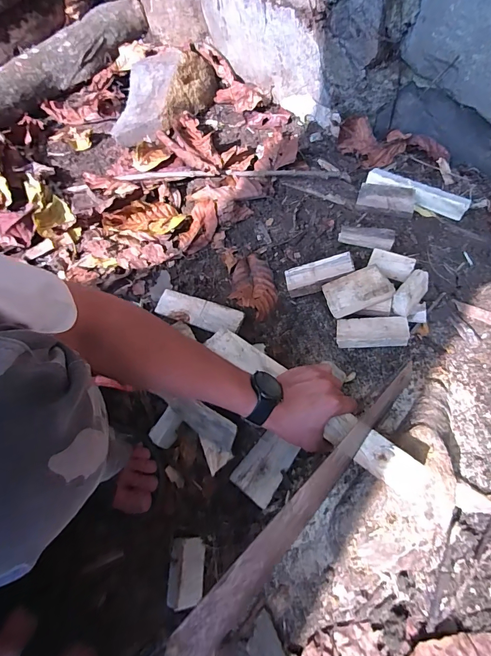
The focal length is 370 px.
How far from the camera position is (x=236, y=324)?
2.002 feet

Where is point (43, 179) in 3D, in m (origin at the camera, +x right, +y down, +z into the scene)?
(-0.438, -0.334, 0.809)

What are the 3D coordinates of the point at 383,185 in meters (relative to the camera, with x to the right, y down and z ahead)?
(0.262, -0.272, 0.645)

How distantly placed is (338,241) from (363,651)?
558 mm

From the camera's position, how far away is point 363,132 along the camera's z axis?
0.691m

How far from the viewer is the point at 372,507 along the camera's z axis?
445mm

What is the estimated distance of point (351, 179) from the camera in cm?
69.6

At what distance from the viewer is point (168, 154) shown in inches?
31.62

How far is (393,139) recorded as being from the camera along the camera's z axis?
26.12 inches

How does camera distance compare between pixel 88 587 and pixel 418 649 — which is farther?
pixel 88 587

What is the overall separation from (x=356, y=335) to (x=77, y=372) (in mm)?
430

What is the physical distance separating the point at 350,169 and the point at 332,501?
60.9 cm

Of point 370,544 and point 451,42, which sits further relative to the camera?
point 451,42

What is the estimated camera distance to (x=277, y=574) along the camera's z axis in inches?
19.16

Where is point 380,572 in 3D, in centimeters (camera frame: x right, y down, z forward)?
(16.1, 27.9, 45.2)

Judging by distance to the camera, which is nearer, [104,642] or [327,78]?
[104,642]

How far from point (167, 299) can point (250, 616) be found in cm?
44.8

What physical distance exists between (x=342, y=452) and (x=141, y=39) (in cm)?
122.5

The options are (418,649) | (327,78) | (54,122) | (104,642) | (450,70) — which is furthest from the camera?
(54,122)

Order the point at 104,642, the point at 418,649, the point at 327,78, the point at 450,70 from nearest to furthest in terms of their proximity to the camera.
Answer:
1. the point at 418,649
2. the point at 104,642
3. the point at 450,70
4. the point at 327,78

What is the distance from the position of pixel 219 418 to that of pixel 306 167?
1.716ft

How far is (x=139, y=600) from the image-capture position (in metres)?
0.508

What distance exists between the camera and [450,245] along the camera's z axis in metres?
0.615
